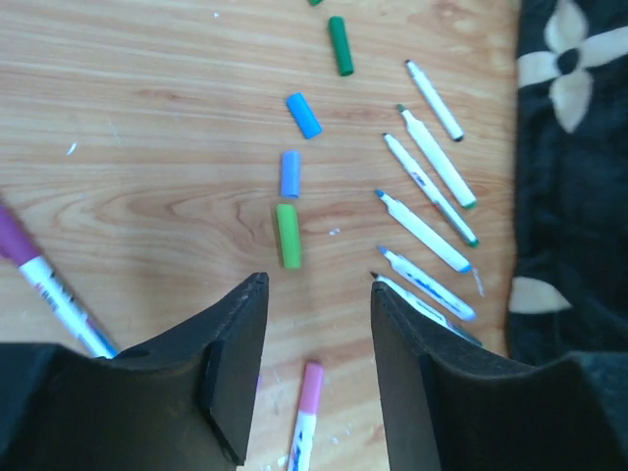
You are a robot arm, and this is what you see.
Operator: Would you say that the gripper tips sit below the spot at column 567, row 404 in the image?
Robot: No
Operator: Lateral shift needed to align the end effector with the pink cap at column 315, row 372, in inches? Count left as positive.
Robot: +0.1
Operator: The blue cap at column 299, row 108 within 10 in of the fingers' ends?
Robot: Yes
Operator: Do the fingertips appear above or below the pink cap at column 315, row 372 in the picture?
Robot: Above
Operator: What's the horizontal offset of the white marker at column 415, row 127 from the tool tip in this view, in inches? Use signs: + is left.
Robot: -2.9
